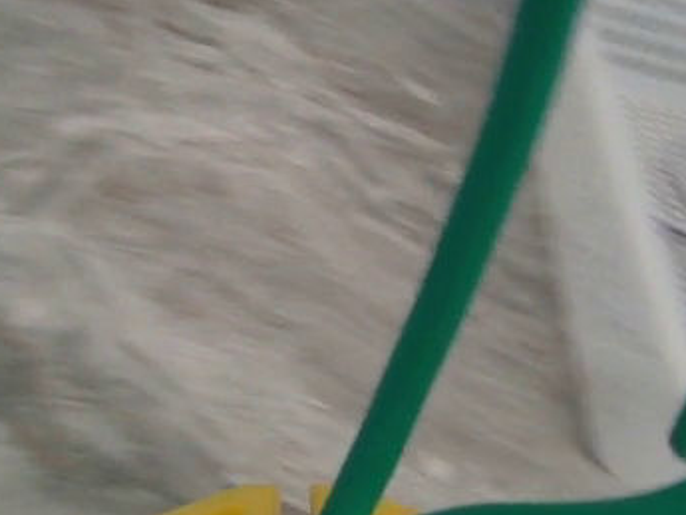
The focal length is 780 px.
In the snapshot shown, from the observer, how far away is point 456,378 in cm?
35.1

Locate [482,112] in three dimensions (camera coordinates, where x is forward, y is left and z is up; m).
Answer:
(0.471, -0.082, 0.087)

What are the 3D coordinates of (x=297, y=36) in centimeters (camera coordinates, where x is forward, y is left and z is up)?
(46.5, 2.8, 13.3)

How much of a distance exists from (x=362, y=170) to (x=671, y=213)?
0.182 m

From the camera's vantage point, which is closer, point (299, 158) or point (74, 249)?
point (74, 249)

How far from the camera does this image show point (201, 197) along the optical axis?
1.212ft

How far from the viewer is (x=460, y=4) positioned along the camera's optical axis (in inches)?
21.21

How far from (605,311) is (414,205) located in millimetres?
118

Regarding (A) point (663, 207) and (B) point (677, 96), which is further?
(B) point (677, 96)

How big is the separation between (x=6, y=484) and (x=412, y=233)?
22.0 centimetres

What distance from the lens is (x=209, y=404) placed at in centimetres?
30.8

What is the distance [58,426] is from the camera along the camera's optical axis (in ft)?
0.934

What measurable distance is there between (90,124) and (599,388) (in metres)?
0.265

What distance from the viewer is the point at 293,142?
411 mm

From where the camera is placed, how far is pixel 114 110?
0.386 m

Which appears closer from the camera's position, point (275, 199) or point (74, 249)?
point (74, 249)

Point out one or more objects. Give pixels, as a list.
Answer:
- thin green cable (514, 156)

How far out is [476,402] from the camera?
13.68 inches
